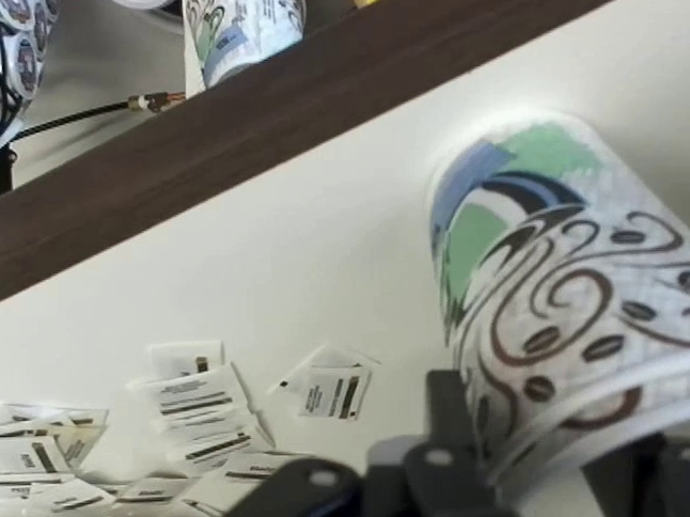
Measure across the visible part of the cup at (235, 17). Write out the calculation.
Physical span ~ 8.2 cm
Edges: (185, 22), (305, 11)
Span in pixels = sqrt((305 - 185)**2 + (22 - 11)**2) = 121 px
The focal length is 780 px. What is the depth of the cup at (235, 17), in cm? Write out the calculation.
Distance from the camera = focal length * physical span / span in pixels = 780 * 8.2 / 121 = 52.9 cm
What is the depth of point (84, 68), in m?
0.88
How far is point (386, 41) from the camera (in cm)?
23.9
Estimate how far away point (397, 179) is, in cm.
23.7
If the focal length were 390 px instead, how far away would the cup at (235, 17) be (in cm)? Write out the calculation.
Distance from the camera = focal length * physical span / span in pixels = 390 * 8.2 / 121 = 26.4 cm
